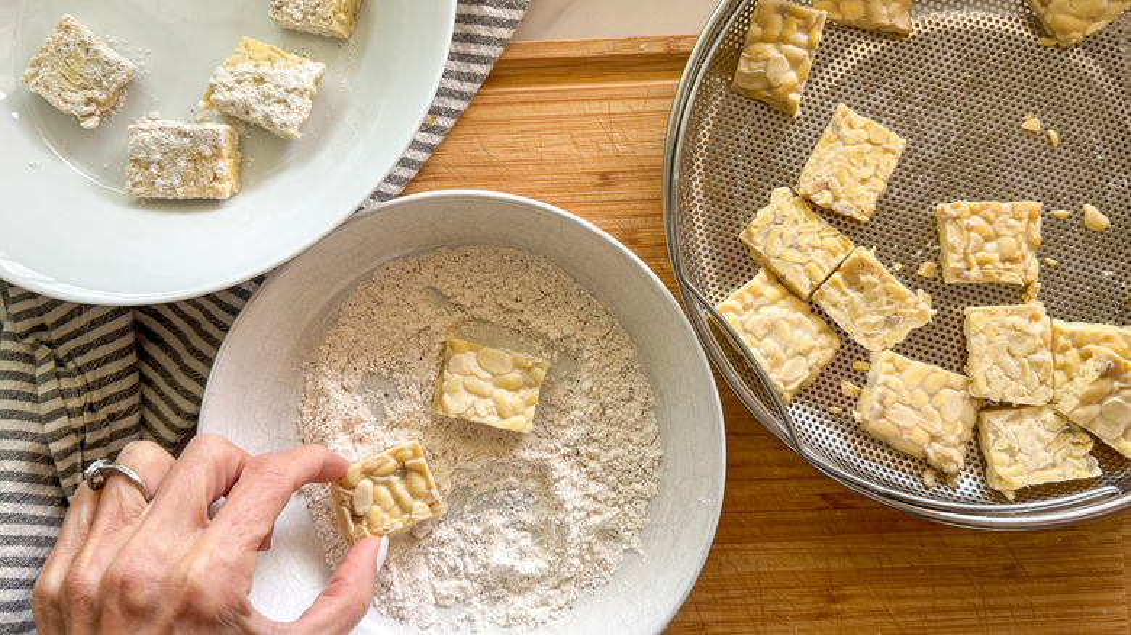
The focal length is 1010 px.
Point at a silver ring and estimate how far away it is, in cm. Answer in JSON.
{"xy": [109, 469], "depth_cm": 29.5}
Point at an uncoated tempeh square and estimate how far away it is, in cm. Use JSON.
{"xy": [780, 334], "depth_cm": 34.5}
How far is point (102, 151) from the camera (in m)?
0.35
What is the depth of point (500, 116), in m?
0.36
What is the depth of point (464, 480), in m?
0.36
